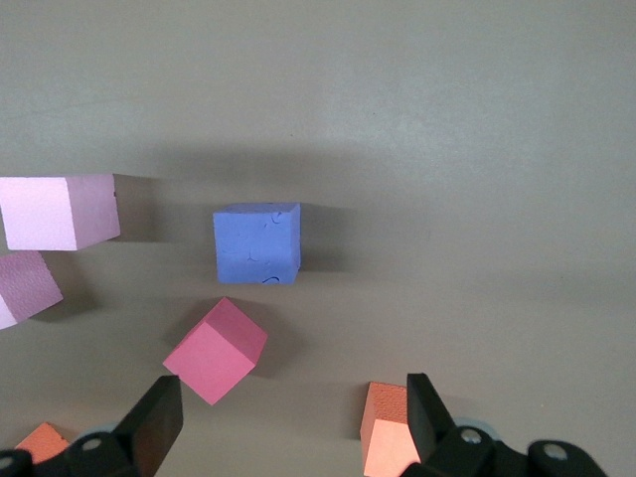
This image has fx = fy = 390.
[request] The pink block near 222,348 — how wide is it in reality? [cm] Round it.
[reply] ~8cm
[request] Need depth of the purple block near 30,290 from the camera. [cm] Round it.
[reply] ~36cm
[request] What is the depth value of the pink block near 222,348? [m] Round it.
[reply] ~0.33m
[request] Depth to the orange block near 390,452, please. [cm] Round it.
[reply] ~34cm
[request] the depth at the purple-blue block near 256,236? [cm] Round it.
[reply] ~31cm
